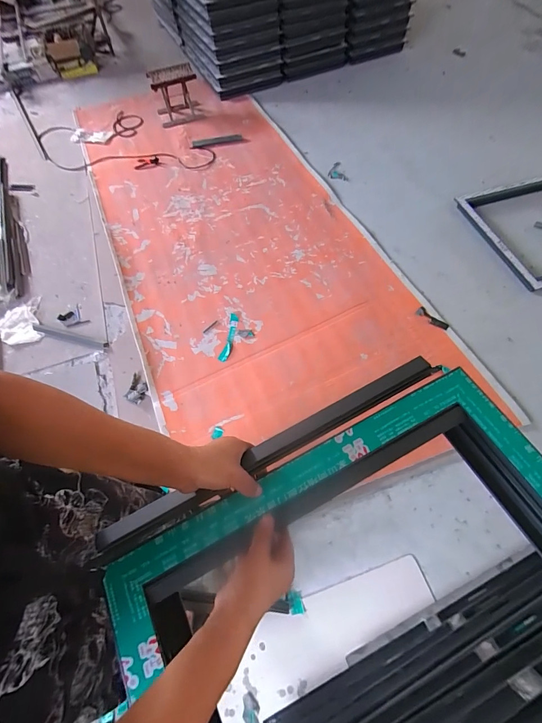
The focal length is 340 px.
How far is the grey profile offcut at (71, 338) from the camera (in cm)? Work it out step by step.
Edge pixels: (32, 327), (109, 347)
Actual size ≈ 38.1 cm
Apparent size = √((109 − 32)² + (347 − 327)²) = 80 px
Distance from the camera = focal length × actual size / apparent size = 340 × 38.1 / 80 = 161.9 cm
